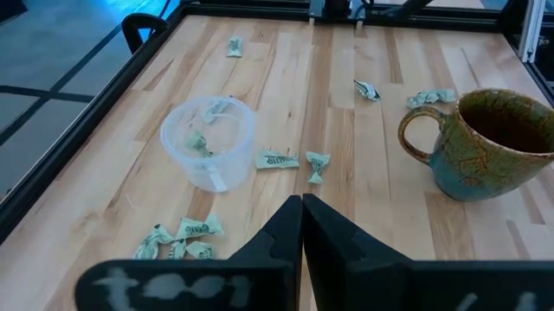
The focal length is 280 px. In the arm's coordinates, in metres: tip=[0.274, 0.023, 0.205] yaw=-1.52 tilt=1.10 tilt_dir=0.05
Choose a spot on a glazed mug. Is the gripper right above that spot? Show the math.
Glazed mug: pixel (493, 150)
Where the gripper would land: below the image
Offset right in the image ~ 0.191 m
Offset up in the image ~ 0.122 m
Image right, in the arm's axes = (cos(yaw), sin(yaw)) = (cos(-1.52), sin(-1.52)) = (0.051, -0.999)
Image up, in the arm's axes = (-sin(yaw), cos(yaw)) = (0.999, 0.051)
Move = offset right * image right + offset up * image up = 0.191 * (0.051, -0.999) + 0.122 * (0.999, 0.051) = (0.132, -0.185) m
Target = tip + move = (0.274, 0.023) + (0.132, -0.185) = (0.406, -0.162) m
Length of the move = sqrt(0.132**2 + (-0.185)**2) = 0.227 m
Lined up (within 0.02 m)? 0.227 >= 0.02, so no
